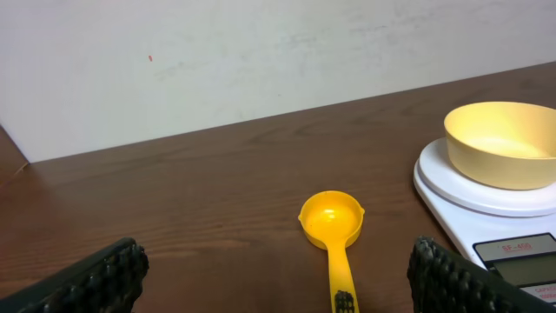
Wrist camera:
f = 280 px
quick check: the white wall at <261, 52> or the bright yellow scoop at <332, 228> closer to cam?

bright yellow scoop

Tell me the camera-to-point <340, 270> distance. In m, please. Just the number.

0.257

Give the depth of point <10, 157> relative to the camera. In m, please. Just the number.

0.594

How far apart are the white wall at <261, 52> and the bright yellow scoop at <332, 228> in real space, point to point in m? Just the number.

0.379

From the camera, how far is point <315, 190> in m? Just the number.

0.377

